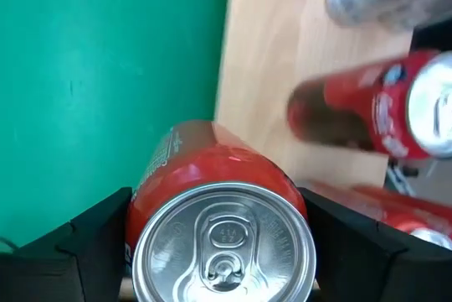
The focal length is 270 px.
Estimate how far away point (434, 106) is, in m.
0.138
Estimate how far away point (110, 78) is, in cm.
26.5
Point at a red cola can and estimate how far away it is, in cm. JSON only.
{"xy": [375, 107], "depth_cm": 15.8}
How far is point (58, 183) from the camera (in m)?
0.262
